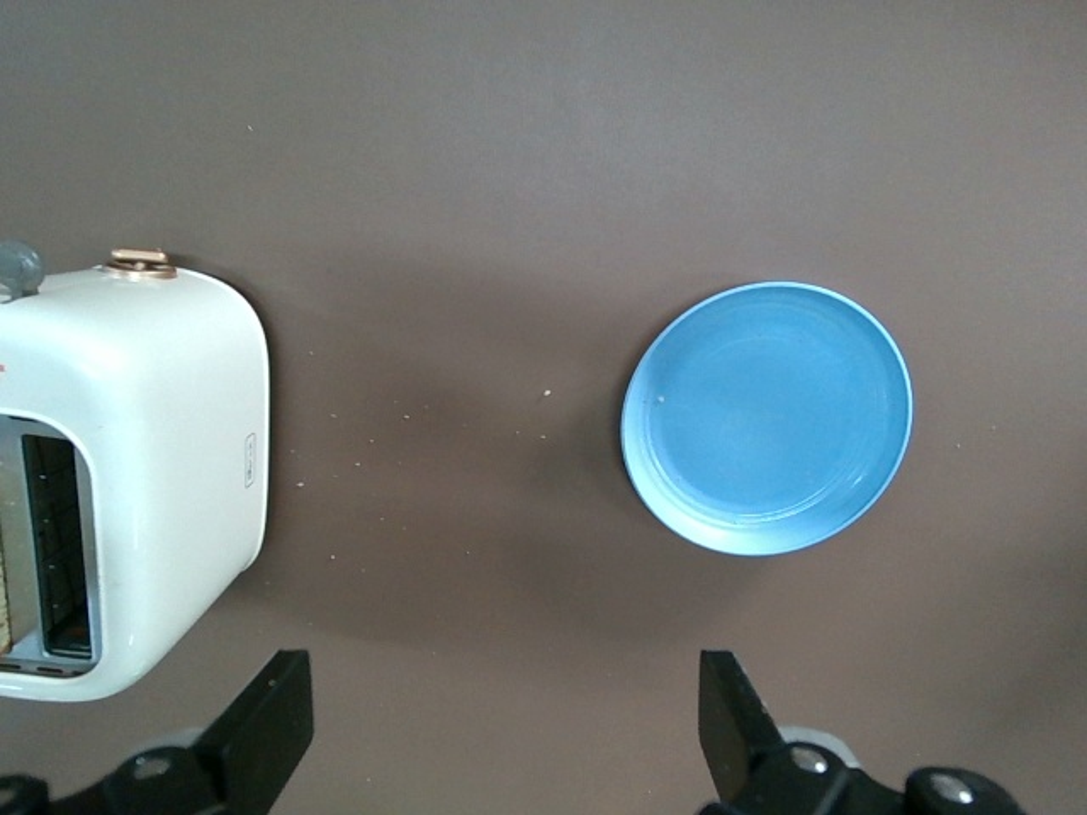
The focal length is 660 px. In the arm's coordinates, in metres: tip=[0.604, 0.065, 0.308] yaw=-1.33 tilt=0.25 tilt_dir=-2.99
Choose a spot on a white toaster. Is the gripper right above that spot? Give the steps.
White toaster: at (133, 364)
Spot straight below the gripper: (543, 352)
Gap right in the image ~ -0.193 m
Gap up in the image ~ 0.034 m
Image right, in the arm's axes = (cos(yaw), sin(yaw)) = (cos(-1.33), sin(-1.33)) = (0.238, -0.971)
Image up, in the arm's axes = (-sin(yaw), cos(yaw)) = (0.971, 0.238)
Move = gap right * image right + gap up * image up = -0.193 * (0.238, -0.971) + 0.034 * (0.971, 0.238) = (-0.013, 0.195) m
Target = tip + move = (0.604, 0.065) + (-0.013, 0.195) = (0.591, 0.260) m
Distance to move = sqrt((-0.013)**2 + 0.195**2) = 0.195 m
Lined up (within 0.02 m)? 0.195 >= 0.02, so no
